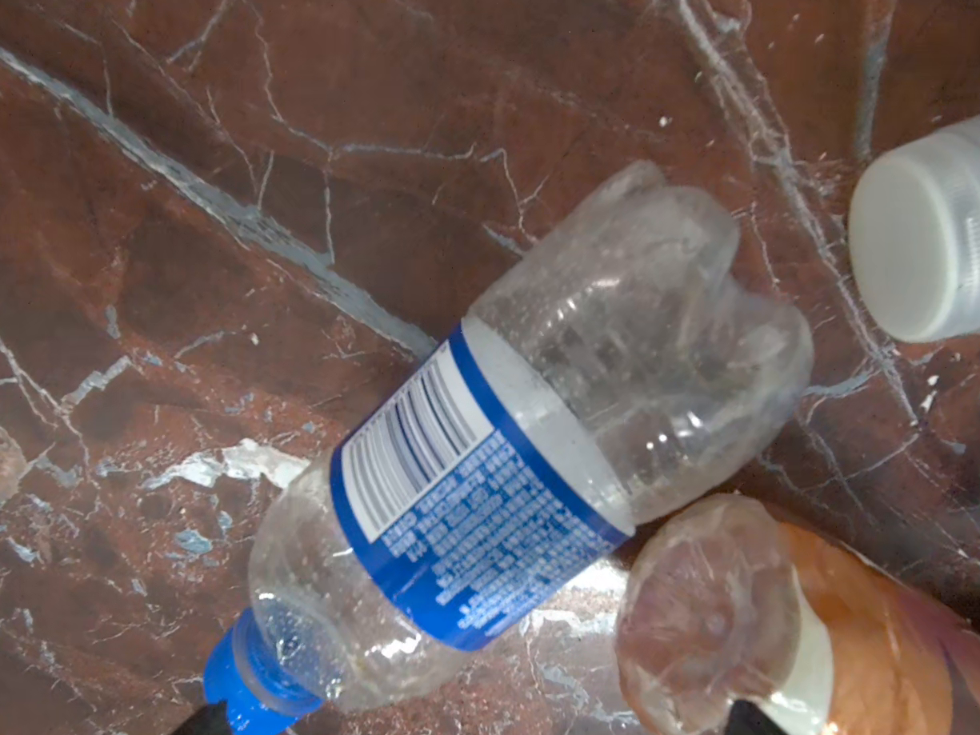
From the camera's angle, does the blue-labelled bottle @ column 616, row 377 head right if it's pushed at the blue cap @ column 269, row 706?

no

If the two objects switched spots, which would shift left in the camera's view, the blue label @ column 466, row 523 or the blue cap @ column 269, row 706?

the blue label

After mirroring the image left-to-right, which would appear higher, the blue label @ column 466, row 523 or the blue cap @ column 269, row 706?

the blue label

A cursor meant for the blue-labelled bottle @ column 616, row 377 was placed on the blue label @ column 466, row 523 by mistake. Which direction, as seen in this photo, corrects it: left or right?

right

